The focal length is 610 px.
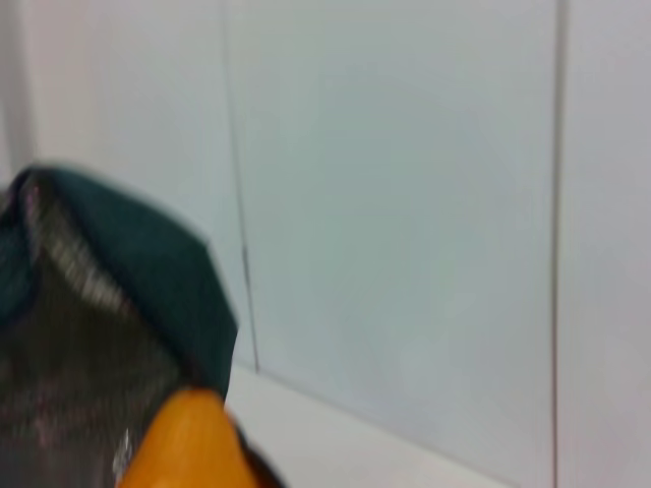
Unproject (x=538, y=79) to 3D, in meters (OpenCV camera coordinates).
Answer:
(0.121, -0.098, 0.365)

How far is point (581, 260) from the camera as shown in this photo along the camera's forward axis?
1.222 ft

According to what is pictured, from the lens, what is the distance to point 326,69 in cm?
48.9

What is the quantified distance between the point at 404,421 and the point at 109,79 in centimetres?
55.0

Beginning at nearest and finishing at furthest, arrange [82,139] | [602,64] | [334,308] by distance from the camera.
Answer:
[602,64] → [334,308] → [82,139]

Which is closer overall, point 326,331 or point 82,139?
point 326,331

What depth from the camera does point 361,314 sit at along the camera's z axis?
0.53 m

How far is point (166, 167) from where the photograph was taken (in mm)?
710

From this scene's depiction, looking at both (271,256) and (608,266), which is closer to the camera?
(608,266)

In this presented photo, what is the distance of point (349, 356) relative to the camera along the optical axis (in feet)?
1.82

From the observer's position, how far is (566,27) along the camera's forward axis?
346 mm

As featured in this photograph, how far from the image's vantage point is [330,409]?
0.59 m

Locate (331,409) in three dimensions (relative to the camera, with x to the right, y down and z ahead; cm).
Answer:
(-0.1, 15.7, 59.3)

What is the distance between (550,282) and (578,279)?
0.059 feet

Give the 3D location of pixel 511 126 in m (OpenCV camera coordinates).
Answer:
(0.111, -0.074, 0.385)

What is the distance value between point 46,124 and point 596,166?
86.1 cm

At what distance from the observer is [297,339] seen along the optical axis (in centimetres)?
60.5

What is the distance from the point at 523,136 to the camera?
38.1 cm

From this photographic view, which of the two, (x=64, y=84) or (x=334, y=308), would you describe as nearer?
(x=334, y=308)

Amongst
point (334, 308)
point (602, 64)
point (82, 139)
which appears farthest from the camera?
point (82, 139)

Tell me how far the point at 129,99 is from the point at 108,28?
8.9 cm

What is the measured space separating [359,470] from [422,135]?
26.5cm

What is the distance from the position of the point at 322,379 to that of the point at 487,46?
0.34 m
